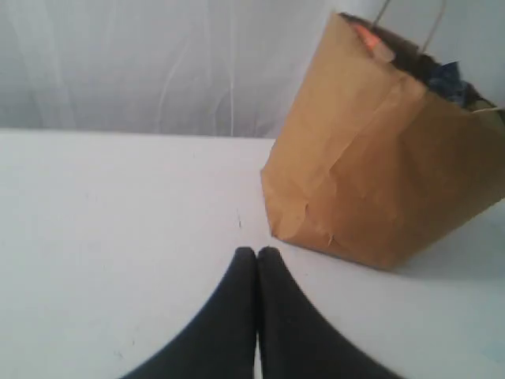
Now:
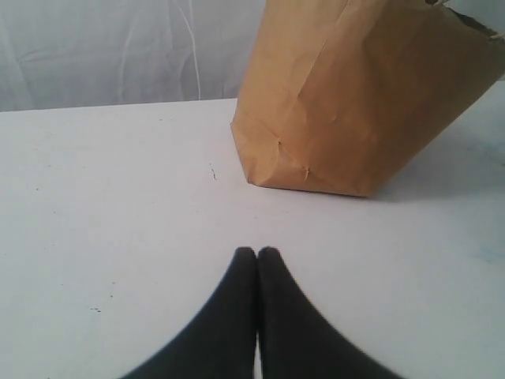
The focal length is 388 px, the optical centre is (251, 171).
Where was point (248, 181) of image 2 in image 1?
[272, 234]
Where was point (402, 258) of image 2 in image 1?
[415, 344]
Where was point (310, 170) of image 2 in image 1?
[334, 238]
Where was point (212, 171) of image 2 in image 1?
[239, 221]
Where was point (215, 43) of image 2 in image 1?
[253, 83]
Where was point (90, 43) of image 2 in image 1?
[136, 74]
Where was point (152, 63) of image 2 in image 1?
[191, 97]
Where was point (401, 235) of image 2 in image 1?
[416, 317]
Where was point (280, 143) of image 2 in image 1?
[308, 206]
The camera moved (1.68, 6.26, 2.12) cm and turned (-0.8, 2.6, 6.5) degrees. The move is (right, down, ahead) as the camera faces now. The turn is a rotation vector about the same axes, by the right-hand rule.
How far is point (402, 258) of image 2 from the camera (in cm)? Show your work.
In image 1: (415, 344)
Lens distortion: small
Without the rotation = (415, 344) rotated by (0.8, -2.6, -6.5) degrees = (411, 316)
Parallax in y = 316 − 258 = 58 px
Pixels from centre = 316 − 171 = 145 px
Depth = (focal length × move down − pixels from centre × move ahead) ÷ parallax = (388 × 6.26 − 145 × 2.12) ÷ 58 = (2428.88 − 307.4) ÷ 58 = 2121.48 ÷ 58 = 36.6 cm
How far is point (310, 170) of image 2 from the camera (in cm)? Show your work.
In image 1: (334, 238)
Lens distortion: small
Without the rotation = (334, 238) rotated by (0.8, -2.6, -6.5) degrees = (322, 223)
Parallax in y = 223 − 170 = 53 px
Pixels from centre = 223 − 171 = 52 px
Depth = (focal length × move down − pixels from centre × move ahead) ÷ parallax = (388 × 6.26 − 52 × 2.12) ÷ 53 = (2428.88 − 110.24) ÷ 53 = 2318.64 ÷ 53 = 43.7 cm
